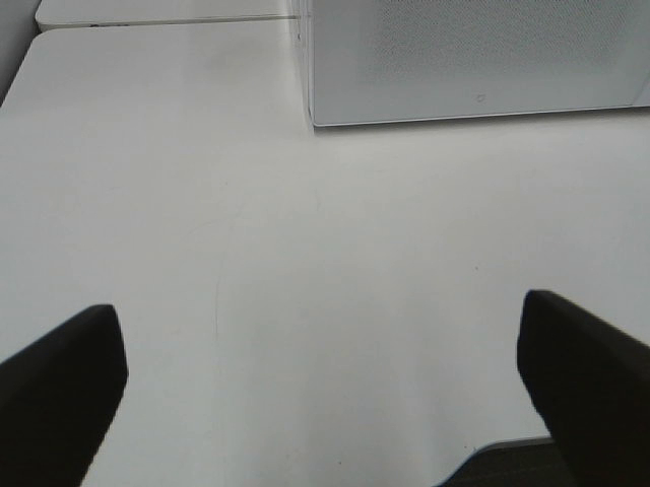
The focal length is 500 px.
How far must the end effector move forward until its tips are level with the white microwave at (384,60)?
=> approx. 410 millimeters
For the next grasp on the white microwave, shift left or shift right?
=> right
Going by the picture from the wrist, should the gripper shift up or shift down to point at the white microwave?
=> up
